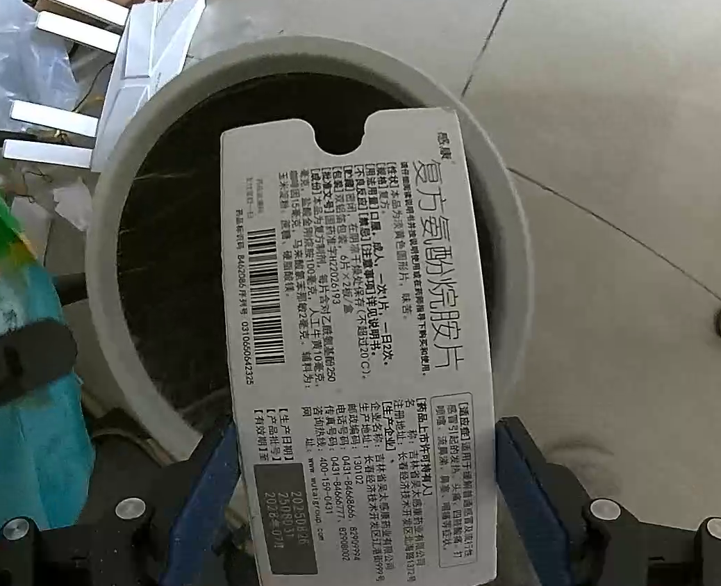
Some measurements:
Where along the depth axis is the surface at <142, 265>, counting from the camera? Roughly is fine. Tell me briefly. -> Estimated at 263mm.
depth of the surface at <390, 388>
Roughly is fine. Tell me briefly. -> It's 115mm away.
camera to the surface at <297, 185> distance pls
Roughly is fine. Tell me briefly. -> I'd say 119mm.
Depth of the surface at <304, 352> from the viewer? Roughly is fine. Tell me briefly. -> The depth is 116mm.
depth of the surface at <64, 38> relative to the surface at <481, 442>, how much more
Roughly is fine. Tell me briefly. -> Around 294mm deeper.
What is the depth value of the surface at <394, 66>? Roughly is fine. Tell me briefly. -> Roughly 175mm from the viewpoint.
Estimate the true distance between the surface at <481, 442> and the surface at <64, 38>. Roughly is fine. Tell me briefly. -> Somewhere around 650mm.
